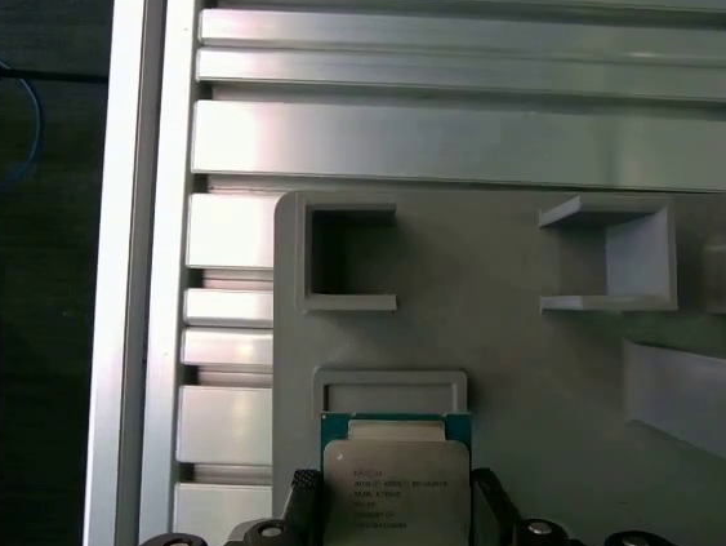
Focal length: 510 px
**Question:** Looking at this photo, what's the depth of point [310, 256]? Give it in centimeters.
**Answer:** 16.7

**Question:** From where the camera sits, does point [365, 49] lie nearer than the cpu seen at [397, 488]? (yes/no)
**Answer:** No.

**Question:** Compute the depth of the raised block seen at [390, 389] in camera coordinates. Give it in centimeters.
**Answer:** 19.3

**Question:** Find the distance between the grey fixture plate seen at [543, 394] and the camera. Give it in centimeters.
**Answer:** 20.2

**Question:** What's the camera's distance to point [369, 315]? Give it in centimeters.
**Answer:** 20.4

